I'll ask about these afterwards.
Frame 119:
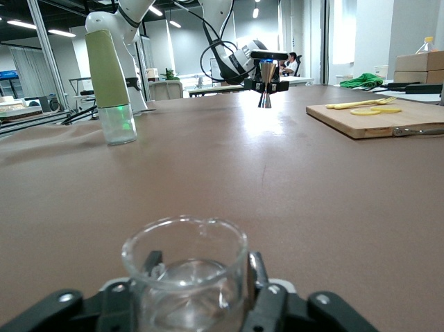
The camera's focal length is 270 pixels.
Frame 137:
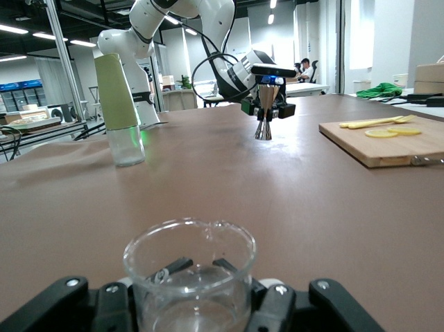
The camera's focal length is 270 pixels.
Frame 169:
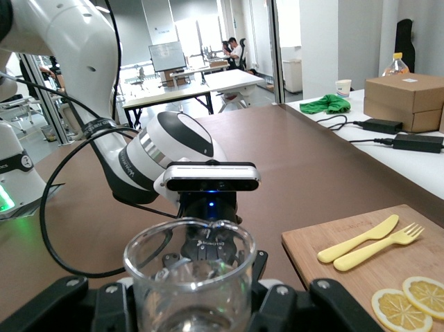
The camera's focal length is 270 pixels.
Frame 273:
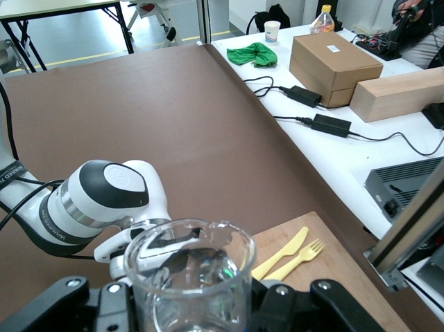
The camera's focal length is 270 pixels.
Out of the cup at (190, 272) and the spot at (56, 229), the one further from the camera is the spot at (56, 229).
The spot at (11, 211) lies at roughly 37.9 cm from the camera.
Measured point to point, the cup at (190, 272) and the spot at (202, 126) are 71.7 cm apart.
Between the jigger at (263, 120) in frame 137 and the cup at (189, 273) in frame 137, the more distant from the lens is the jigger.
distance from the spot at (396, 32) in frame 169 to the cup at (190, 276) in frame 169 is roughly 291.2 cm
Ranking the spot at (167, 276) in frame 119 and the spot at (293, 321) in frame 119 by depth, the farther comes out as the spot at (167, 276) in frame 119.
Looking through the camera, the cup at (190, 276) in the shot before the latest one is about 13.6 cm away.
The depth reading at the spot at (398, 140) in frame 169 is 73.1 cm.
